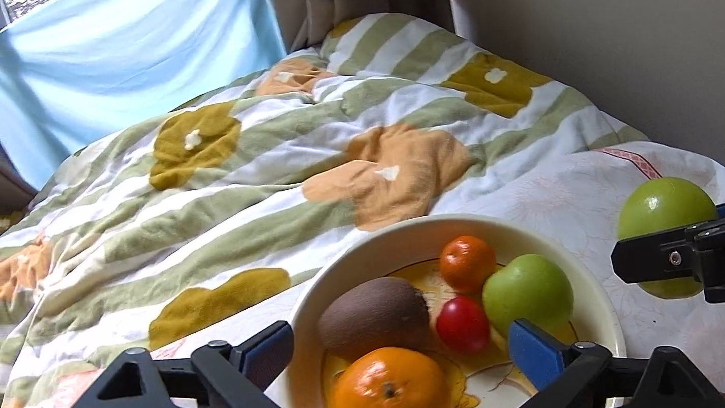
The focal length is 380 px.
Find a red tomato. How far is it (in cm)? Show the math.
Pixel: (461, 325)
Endpoints: (439, 338), (485, 315)
Apparent size = sqrt((485 - 439)^2 + (338 - 315)^2) = 51 px
True size ≈ 3.0 cm
Distance from the camera = focal length * true size / apparent size = 380 * 3.0 / 51 = 22.4 cm
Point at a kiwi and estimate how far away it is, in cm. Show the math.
Pixel: (382, 312)
Endpoints: (318, 328), (427, 307)
Apparent size = sqrt((427 - 318)^2 + (328 - 307)^2) = 111 px
True size ≈ 6.6 cm
Distance from the camera = focal length * true size / apparent size = 380 * 6.6 / 111 = 22.6 cm
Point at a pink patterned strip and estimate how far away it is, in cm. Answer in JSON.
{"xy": [642, 165], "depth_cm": 31.2}
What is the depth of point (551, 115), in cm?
64.1
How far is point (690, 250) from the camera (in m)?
0.09
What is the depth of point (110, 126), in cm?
102.3
